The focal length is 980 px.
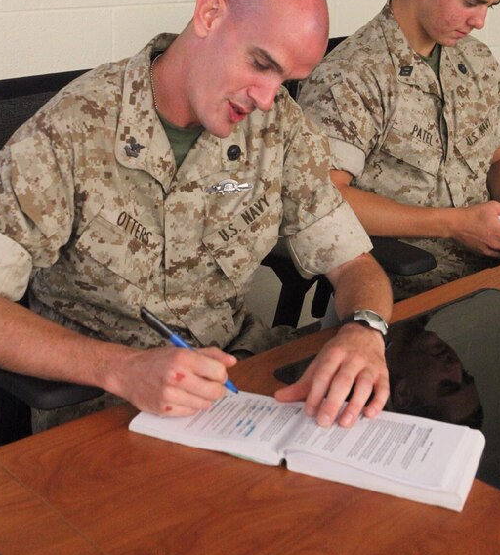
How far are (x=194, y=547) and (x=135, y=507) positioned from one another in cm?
10

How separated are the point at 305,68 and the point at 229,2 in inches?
5.9

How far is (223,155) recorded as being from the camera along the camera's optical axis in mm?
1628

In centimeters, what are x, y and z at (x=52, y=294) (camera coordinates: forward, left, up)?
(161, 33, -3)

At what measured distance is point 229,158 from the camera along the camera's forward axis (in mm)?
1635

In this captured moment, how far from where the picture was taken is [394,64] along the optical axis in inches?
88.6

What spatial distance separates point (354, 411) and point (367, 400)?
6cm

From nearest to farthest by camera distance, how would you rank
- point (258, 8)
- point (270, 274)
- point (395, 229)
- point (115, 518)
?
point (115, 518) → point (258, 8) → point (395, 229) → point (270, 274)

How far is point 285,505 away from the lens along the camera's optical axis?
3.50 feet

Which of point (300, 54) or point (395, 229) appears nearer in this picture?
point (300, 54)

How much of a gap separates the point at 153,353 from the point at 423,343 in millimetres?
461

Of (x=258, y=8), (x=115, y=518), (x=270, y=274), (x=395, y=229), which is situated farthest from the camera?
(x=270, y=274)

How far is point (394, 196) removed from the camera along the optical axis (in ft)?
7.55

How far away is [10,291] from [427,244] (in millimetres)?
1179

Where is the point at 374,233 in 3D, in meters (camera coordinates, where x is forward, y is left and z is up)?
(2.11, -0.27, 0.10)

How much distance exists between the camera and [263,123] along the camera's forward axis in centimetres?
168

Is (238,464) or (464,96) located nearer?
(238,464)

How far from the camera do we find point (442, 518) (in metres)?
1.06

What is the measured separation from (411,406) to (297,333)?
2.35 ft

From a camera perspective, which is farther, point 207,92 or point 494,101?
point 494,101

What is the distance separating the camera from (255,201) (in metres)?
1.68

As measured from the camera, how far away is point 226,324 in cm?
171

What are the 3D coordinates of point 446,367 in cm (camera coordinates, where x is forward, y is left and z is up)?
(142, -28, -13)
